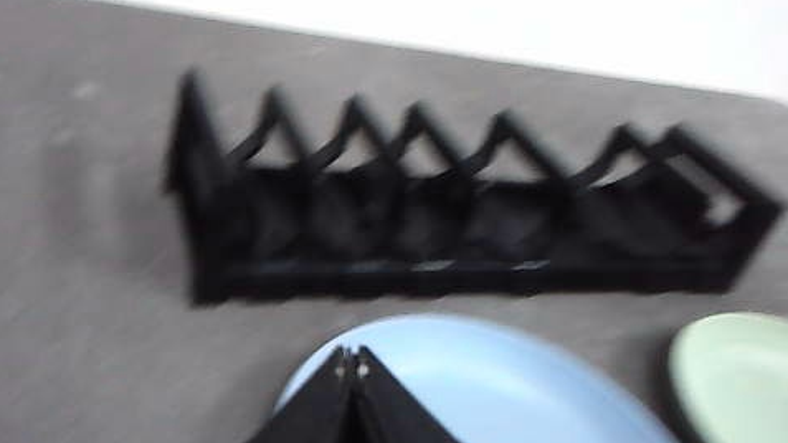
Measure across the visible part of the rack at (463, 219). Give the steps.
Real size ≈ 40.9 cm
Edges: (165, 183), (757, 252)
Apparent size = √((757 - 165)² + (252 - 183)²) = 596 px
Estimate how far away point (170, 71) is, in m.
0.61
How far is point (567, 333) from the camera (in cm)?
45.7
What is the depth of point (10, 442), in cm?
29.5
